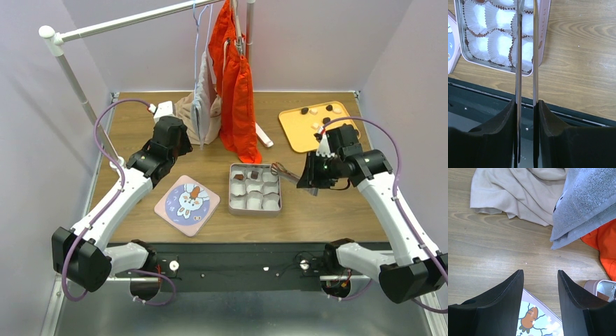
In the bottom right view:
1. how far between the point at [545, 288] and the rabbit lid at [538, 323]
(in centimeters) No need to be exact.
roughly 8 centimeters
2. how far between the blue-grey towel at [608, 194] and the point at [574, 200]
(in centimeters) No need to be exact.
roughly 4 centimeters
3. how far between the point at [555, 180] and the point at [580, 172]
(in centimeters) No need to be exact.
roughly 23 centimeters
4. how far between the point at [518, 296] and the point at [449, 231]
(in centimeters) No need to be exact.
roughly 29 centimeters
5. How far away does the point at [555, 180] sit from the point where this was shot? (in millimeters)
roughly 369 millimeters
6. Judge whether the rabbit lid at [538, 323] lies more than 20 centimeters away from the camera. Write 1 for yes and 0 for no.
1
